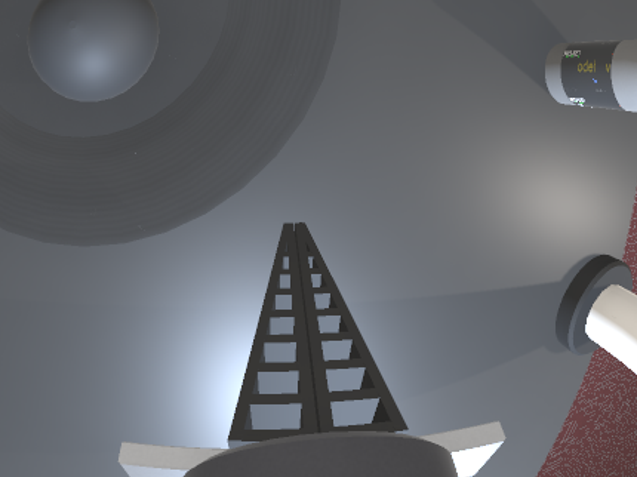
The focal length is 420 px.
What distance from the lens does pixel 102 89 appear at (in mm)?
136

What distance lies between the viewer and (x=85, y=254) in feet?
0.651

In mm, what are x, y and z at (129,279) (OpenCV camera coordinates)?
(-102, 24, 209)

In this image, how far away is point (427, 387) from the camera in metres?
0.293

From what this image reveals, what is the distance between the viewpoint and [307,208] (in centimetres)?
22.2

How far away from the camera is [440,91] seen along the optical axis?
0.220 meters

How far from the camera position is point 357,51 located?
7.90 inches

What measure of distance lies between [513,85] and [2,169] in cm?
29.6

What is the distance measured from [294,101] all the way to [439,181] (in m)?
0.102

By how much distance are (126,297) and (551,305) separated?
312mm

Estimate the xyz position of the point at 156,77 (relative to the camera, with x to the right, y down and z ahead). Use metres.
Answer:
(-0.077, -0.076, 0.176)

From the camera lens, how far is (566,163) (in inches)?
10.34

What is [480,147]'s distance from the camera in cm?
23.8
